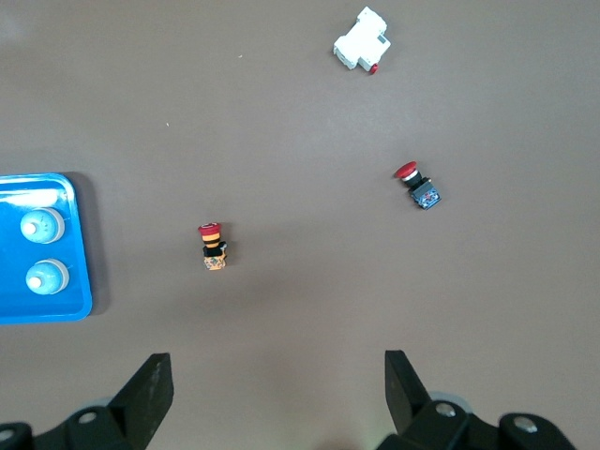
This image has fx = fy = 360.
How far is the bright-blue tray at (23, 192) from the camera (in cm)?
64.8
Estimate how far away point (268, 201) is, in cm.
62.8
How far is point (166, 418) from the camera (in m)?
0.705
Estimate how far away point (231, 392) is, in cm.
69.0
